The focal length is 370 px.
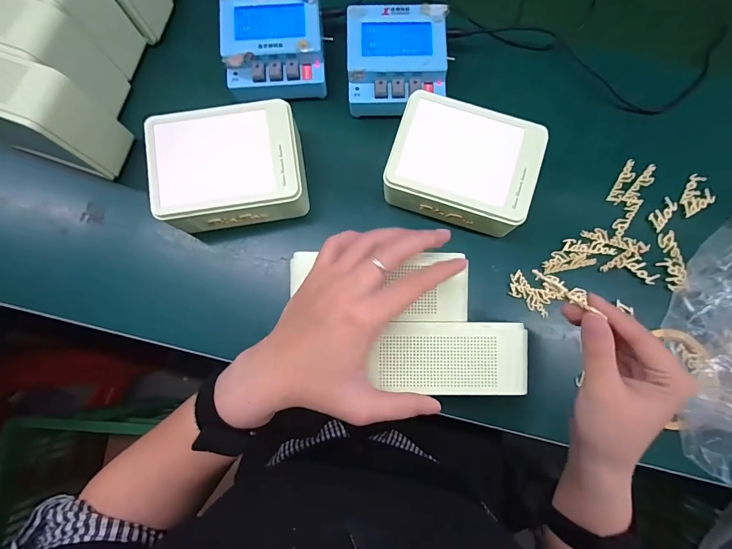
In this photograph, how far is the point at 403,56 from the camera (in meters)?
0.377

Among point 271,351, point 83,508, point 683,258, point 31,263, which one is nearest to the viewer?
point 271,351

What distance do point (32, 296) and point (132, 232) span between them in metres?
0.115

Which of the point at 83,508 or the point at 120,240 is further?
the point at 120,240

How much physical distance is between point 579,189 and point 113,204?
511 millimetres

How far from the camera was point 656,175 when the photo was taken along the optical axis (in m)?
0.388

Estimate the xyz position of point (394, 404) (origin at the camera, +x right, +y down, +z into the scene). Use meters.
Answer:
(0.019, 0.085, 0.232)

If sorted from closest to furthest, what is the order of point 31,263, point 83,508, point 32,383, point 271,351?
point 271,351
point 83,508
point 31,263
point 32,383

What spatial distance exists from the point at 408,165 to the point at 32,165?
41.1 centimetres

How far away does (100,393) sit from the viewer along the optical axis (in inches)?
34.55

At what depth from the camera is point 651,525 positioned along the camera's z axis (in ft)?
2.514

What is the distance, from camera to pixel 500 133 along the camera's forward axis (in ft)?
1.169

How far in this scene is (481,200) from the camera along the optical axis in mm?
346

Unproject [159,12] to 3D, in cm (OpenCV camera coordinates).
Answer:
(-22.6, -28.8, 43.3)

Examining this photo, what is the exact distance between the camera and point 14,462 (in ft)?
2.270

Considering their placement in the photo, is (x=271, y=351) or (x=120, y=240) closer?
(x=271, y=351)

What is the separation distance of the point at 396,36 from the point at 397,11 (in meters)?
0.025

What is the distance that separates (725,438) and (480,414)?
202mm

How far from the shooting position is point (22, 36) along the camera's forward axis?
33.5cm

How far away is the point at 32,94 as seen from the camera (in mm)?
328

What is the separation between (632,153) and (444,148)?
0.723 feet

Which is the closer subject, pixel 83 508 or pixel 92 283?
pixel 83 508

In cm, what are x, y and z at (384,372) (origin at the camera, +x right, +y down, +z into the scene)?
(1.5, 7.3, 26.9)
